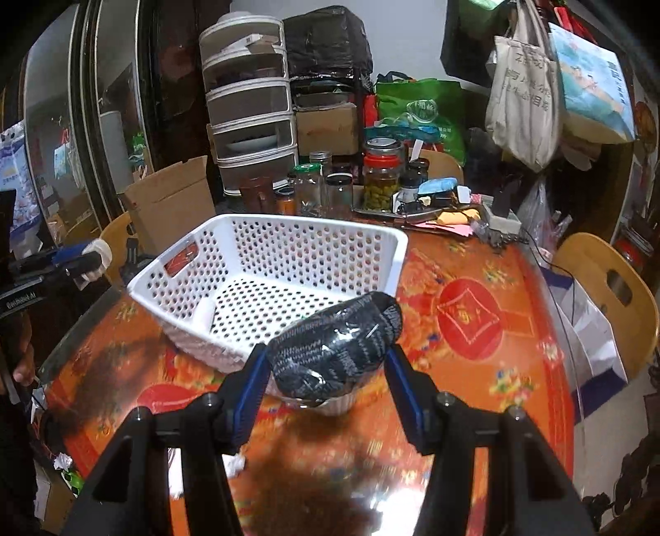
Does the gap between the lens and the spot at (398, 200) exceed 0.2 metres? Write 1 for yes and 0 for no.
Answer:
1
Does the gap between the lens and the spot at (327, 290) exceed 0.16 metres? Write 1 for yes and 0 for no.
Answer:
1
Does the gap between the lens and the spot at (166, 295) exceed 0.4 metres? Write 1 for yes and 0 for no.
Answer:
0
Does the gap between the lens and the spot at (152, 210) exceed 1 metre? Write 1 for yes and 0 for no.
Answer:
0
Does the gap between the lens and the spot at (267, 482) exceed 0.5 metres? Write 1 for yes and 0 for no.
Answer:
0
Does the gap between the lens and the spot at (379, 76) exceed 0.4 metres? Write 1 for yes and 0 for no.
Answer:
1
